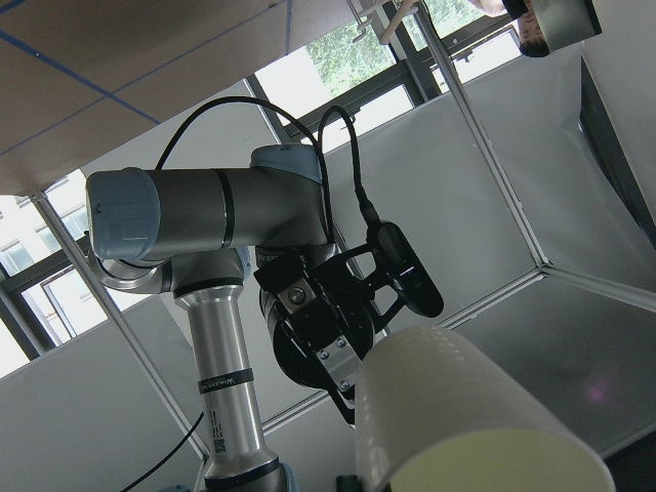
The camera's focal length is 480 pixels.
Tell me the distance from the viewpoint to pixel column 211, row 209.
422mm
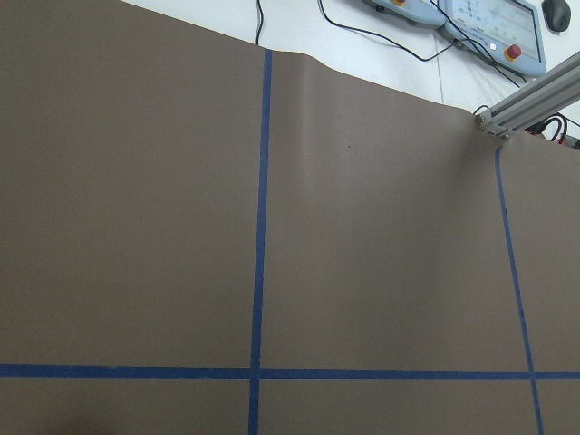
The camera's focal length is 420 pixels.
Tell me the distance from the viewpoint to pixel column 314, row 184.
517mm
